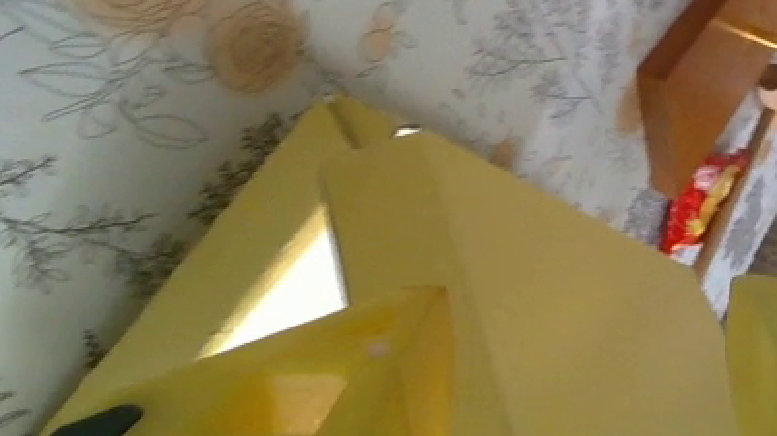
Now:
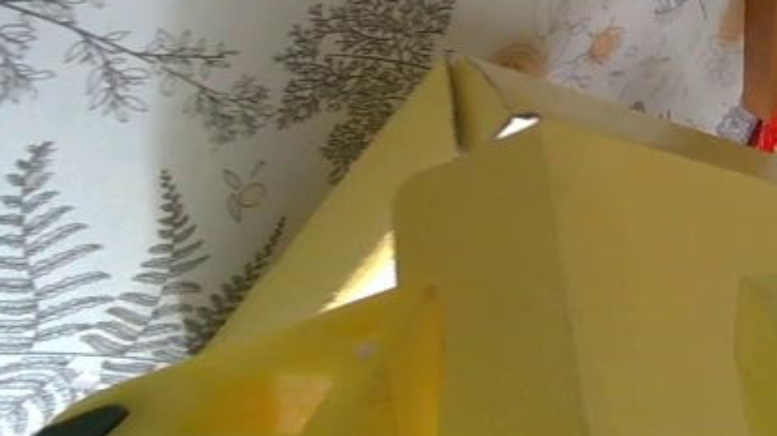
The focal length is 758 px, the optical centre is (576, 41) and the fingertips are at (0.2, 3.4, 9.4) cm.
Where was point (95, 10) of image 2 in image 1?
[19, 199]
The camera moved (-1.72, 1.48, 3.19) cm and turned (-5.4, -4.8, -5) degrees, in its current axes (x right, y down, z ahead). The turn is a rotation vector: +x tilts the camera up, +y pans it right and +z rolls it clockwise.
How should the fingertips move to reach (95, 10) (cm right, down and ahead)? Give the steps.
Match in image 1: (19, 199)
Lens distortion: small
Without the rotation = (19, 199) rotated by (5.4, 4.8, 5) degrees = (109, 76)
Parallax in y = 76 - 10 = 66 px
Pixels from centre = 76 - 41 = 35 px
Depth = (focal length * move down - pixels from centre * move ahead) / parallax = (758 * 1.48 - 35 * 3.19) / 66 = (1121.84 - 111.65) / 66 = 1010.19 / 66 = 15.3 cm
Right of the camera = (x - centre x) * depth / focal length = (95 - 576) * 15.3 / 758 = -9.7 cm
Down from the camera = (y - centre y) * depth / focal length = (10 - 41) * 15.3 / 758 = -0.6 cm
Offset = (right, down, depth) - fingertips = (-9.7, -0.6, 15.3) - (0.2, 3.4, 9.4) = (-9.9, -4.0, 5.9) cm
Is that point where the fingertips would close? no
